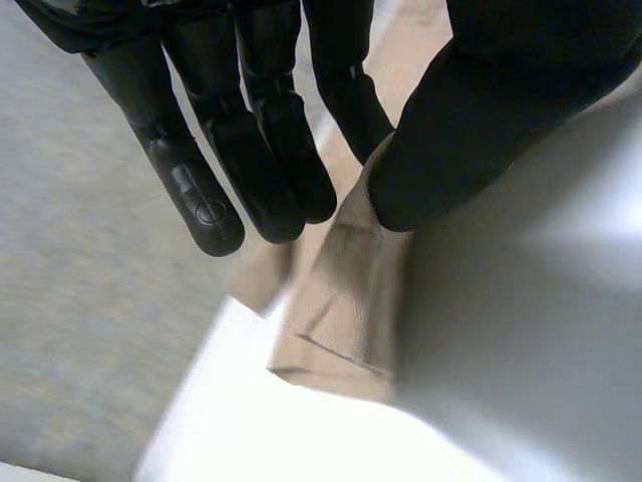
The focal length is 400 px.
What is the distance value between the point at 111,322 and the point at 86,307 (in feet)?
0.140

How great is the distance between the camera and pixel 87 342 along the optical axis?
0.602m

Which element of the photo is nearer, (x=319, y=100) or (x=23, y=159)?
(x=23, y=159)

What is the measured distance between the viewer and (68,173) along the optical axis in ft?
1.906

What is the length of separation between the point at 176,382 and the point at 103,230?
0.890 ft

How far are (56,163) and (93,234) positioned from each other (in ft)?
0.378

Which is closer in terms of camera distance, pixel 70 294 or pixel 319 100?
pixel 70 294

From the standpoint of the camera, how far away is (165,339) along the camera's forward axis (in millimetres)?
641

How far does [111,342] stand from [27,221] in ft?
0.712

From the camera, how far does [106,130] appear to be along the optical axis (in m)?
0.596

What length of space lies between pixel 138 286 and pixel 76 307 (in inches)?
3.61

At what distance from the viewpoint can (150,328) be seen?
2.075 feet

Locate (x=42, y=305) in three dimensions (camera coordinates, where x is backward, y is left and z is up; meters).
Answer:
(-0.578, 0.414, -0.091)

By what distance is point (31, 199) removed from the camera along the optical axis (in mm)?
566

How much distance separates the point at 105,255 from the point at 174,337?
16.9 cm

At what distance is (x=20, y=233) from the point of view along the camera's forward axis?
0.564m

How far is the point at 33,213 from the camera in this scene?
56.8cm

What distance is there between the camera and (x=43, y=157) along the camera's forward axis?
569mm

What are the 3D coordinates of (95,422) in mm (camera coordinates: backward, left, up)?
(-611, 354, -279)

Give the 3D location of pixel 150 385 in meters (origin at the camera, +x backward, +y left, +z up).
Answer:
(-0.637, 0.278, -0.229)

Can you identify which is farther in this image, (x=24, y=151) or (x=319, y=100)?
(x=319, y=100)
